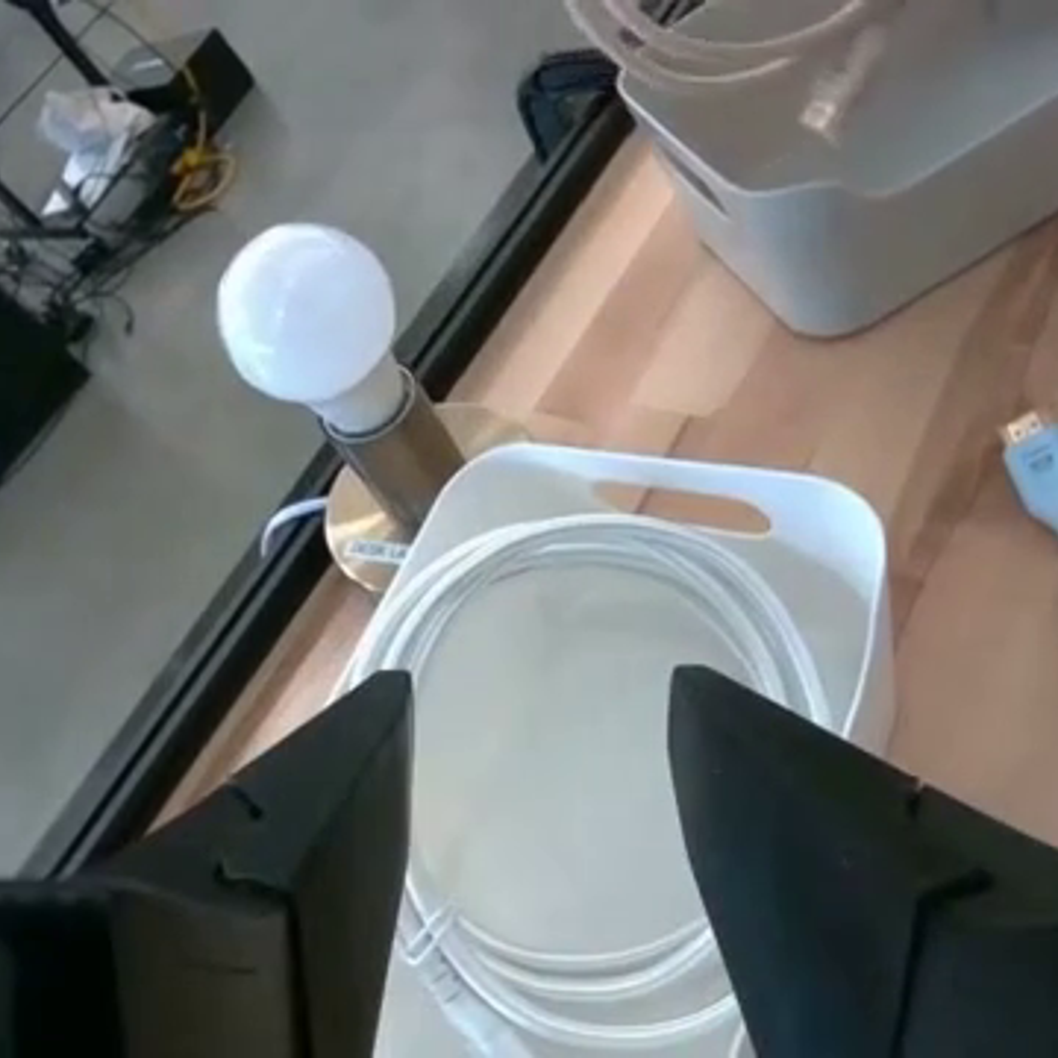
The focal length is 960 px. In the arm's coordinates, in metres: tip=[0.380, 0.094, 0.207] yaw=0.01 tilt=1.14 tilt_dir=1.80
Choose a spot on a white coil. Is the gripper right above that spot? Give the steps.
White coil: pixel (589, 733)
Where the gripper would land: below the image
Gap right in the image ≈ -0.046 m
Gap up in the image ≈ 0.110 m
Image right, in the arm's axes = (cos(yaw), sin(yaw)) = (cos(0.01), sin(0.01)) = (1.000, 0.010)
Image up, in the arm's axes = (-sin(yaw), cos(yaw)) = (-0.010, 1.000)
Move = gap right × image right + gap up × image up = -0.046 × (1.000, 0.010) + 0.110 × (-0.010, 1.000) = (-0.047, 0.110) m
New position = tip + move = (0.380, 0.094) + (-0.047, 0.110) = (0.333, 0.204) m
Length of the move = √((-0.047)² + 0.110²) = 0.120 m
Lined up (within 0.02 m)? 0.120 ≥ 0.02, so no
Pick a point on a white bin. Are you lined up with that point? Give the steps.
White bin: pixel (792, 545)
Where the gripper would land: below the image
Gap right in the image ≈ 0.034 m
Gap up in the image ≈ 0.119 m
Image right, in the arm's axes = (cos(yaw), sin(yaw)) = (cos(0.01), sin(0.01)) = (1.000, 0.010)
Image up, in the arm's axes = (-sin(yaw), cos(yaw)) = (-0.010, 1.000)
Move = gap right × image right + gap up × image up = 0.034 × (1.000, 0.010) + 0.119 × (-0.010, 1.000) = (0.033, 0.119) m
New position = tip + move = (0.380, 0.094) + (0.033, 0.119) = (0.413, 0.213) m
Length of the move = √(0.033² + 0.119²) = 0.123 m
Lined up (within 0.02 m)? 0.123 ≥ 0.02, so no
